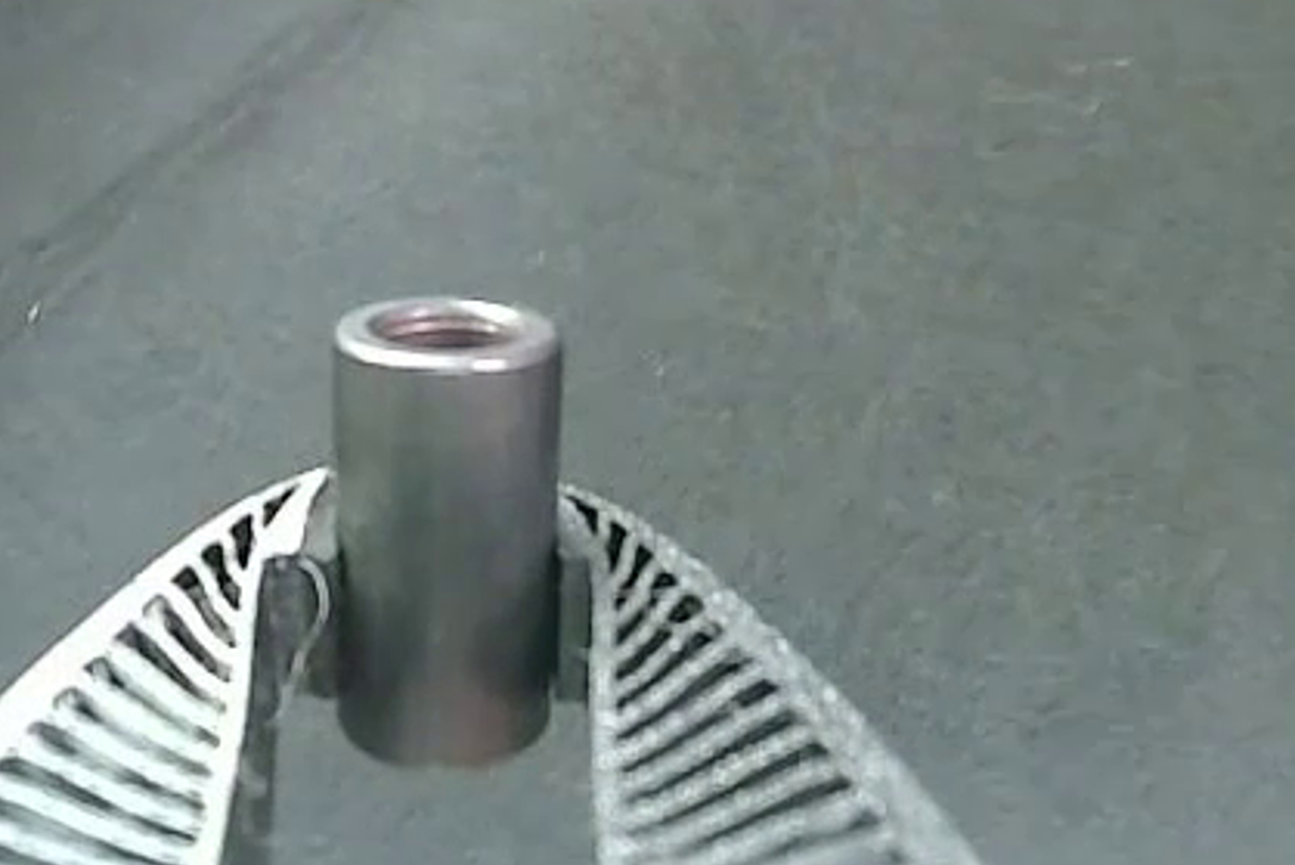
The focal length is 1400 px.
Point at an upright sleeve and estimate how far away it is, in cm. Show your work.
Position in the image: (450, 444)
Opposite edges: (429, 763), (454, 298)
Size in pixels = √((454 - 429)² + (763 - 298)²) = 466 px
Physical size ≈ 4.0 cm
Distance = focal length · physical size / size in pixels = 1400 · 4.0 / 466 = 12.0 cm
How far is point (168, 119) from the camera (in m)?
0.33
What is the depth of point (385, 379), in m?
0.12
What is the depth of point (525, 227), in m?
0.30
